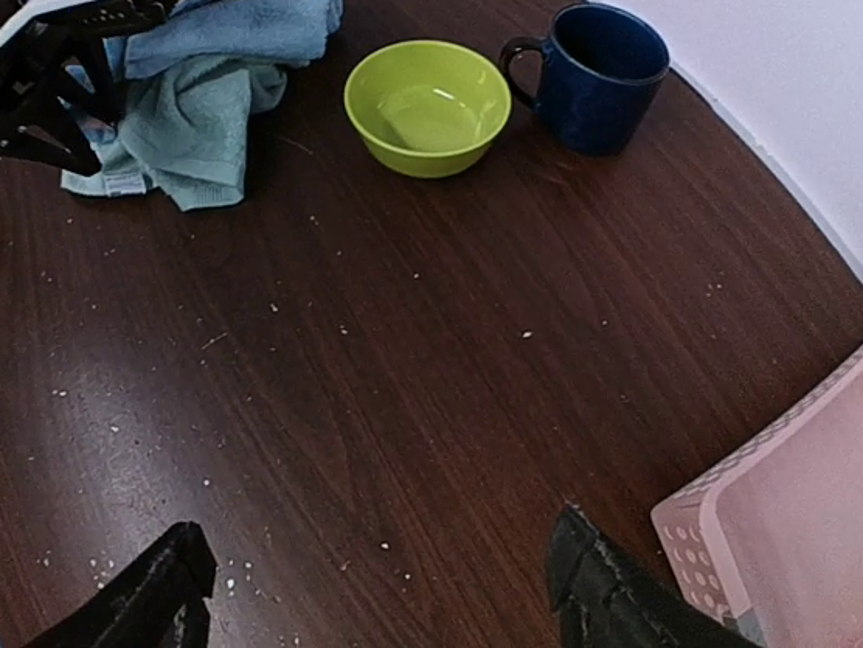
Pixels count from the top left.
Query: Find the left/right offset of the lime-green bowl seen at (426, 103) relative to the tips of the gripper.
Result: 1.4 in to the right
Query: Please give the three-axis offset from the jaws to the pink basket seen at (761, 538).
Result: 9.5 in to the right, 6.3 in down and 3.5 in forward
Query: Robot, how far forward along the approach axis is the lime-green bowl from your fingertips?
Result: 13.5 in
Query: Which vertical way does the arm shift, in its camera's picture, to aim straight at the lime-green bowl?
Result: Up
